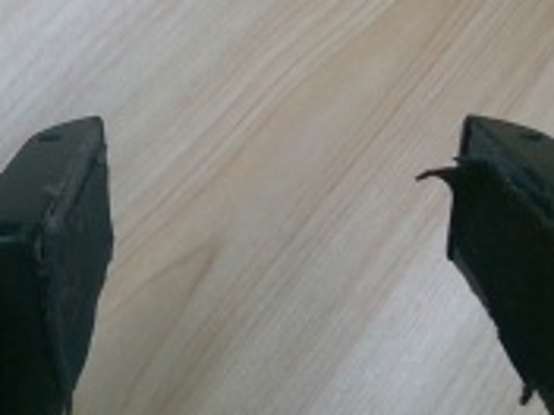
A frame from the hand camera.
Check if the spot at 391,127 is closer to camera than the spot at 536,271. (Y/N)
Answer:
N.
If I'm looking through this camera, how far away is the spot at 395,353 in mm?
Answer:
173 mm.
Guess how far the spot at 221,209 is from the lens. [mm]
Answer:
174 mm.
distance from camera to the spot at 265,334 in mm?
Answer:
167 mm.
